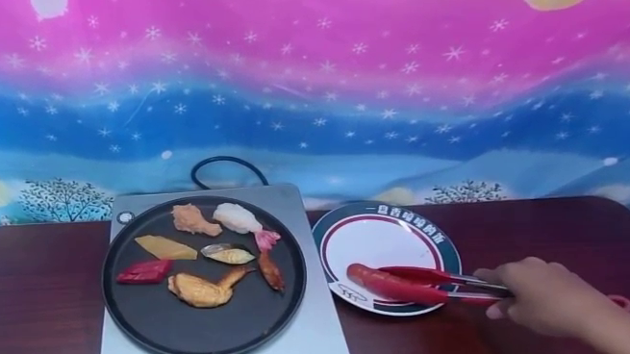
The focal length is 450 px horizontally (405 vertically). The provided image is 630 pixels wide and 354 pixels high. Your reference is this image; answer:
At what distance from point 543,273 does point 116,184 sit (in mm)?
520

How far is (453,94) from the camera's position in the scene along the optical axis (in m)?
0.567

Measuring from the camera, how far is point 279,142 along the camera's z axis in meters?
0.635

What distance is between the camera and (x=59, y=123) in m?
0.493

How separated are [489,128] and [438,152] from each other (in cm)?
6.6

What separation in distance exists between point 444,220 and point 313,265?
19.07 inches

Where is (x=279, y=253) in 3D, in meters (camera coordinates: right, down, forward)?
(-0.044, 0.109, 0.586)

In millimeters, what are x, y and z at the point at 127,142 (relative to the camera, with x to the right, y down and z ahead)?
(-236, -51, 545)

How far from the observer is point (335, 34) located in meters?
0.482

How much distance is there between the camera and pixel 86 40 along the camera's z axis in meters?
0.435

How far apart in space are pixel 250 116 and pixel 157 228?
0.208m

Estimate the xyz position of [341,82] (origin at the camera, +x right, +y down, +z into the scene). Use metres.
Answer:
(0.027, -0.117, 0.533)

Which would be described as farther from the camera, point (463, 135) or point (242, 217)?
point (463, 135)

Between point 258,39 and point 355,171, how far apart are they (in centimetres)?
29.0

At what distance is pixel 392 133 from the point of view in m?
0.616

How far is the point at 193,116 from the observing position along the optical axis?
589 mm

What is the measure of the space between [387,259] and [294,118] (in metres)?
0.259

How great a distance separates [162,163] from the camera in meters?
0.606

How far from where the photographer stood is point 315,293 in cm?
55.6
